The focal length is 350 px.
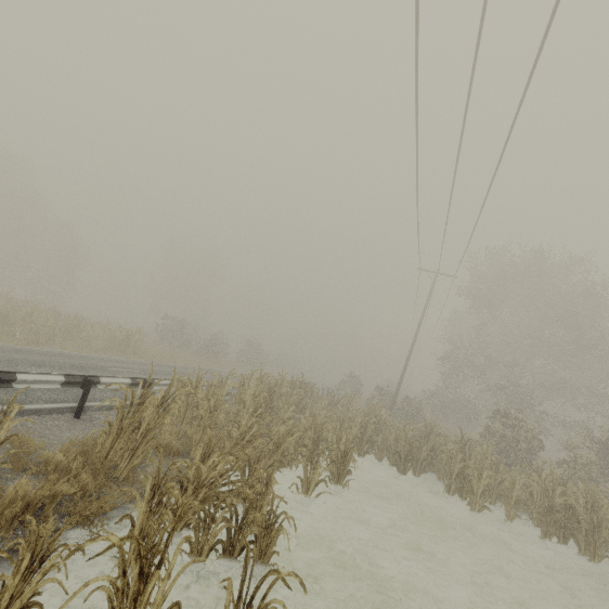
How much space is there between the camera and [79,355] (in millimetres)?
14932

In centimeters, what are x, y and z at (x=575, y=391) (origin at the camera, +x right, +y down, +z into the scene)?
(1940, 621, 2567)

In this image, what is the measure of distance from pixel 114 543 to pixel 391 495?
1030 centimetres

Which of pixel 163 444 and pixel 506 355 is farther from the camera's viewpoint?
pixel 506 355

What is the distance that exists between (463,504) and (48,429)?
11883mm

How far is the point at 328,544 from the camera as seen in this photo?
287 inches

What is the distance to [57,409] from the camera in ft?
25.4

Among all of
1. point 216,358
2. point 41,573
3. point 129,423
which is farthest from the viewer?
point 216,358

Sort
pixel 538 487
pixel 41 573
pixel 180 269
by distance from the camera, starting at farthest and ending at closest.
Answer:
pixel 180 269
pixel 538 487
pixel 41 573

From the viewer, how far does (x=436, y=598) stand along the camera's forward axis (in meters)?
6.52

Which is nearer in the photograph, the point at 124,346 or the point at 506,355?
the point at 124,346

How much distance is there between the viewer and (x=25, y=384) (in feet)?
22.5

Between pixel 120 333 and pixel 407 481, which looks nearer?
pixel 407 481

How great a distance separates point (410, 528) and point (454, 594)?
7.95ft

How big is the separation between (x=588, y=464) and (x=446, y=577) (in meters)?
13.1

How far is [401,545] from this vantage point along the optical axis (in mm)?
8254

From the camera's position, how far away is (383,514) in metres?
9.71

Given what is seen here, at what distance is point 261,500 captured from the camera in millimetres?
5934
